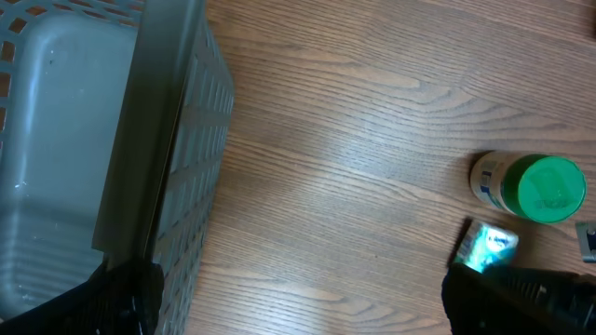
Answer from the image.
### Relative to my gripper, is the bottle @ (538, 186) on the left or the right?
right

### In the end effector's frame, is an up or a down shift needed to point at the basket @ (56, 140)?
down

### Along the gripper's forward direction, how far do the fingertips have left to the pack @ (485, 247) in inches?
8 inches

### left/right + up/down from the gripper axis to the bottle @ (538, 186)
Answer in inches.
right by 9 inches, down by 3 inches

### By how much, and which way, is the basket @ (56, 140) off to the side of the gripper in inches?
left by 11 inches

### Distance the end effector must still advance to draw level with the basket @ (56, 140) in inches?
10 inches

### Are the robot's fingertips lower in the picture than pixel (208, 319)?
no

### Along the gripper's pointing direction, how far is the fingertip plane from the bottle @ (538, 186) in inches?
7 inches

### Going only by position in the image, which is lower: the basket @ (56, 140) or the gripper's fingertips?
the gripper's fingertips

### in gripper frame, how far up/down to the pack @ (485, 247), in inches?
down by 7 inches

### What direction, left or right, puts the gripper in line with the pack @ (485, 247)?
right

